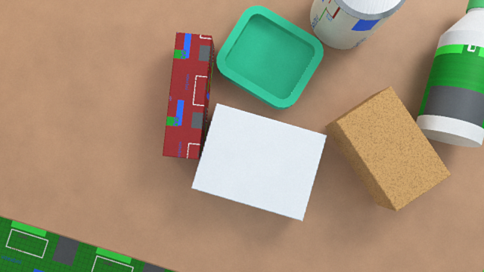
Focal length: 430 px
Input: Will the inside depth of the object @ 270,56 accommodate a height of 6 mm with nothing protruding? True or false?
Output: true
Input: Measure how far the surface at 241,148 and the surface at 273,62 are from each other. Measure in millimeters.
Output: 109
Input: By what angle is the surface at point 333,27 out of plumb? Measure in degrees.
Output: 0
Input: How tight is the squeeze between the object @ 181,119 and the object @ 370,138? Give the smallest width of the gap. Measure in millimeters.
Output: 132
